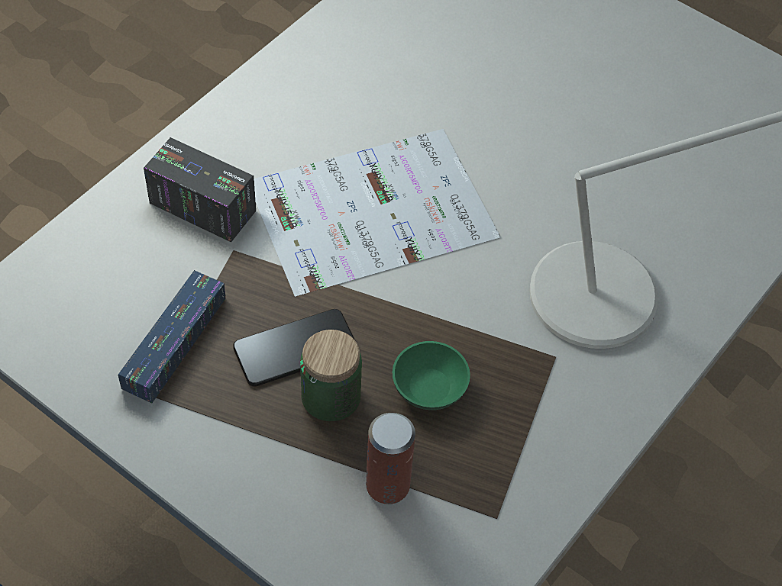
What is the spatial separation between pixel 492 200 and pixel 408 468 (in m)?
0.49

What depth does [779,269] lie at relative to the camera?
6.096 feet

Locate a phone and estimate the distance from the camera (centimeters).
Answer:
(282, 346), 174.5 centimeters

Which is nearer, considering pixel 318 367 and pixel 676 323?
pixel 318 367

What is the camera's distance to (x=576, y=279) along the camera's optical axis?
1.81m

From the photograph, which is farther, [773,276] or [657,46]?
[657,46]

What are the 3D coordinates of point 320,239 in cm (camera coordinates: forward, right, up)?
(185.6, -9.6, 7.2)

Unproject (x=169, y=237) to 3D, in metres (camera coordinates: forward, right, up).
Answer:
(1.851, -0.300, 0.075)

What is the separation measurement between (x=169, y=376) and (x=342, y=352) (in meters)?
0.24

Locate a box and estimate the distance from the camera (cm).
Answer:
[200, 189], 180.2 cm

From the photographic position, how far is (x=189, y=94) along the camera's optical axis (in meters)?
2.82

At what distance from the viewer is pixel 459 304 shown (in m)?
1.81

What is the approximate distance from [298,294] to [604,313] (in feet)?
1.32

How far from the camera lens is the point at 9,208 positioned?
2.63 m

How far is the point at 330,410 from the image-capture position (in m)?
1.67

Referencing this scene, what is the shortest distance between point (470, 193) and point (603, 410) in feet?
1.25

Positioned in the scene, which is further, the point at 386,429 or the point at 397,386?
the point at 397,386

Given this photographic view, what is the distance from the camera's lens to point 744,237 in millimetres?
1888

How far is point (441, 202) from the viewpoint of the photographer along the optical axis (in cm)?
190.1
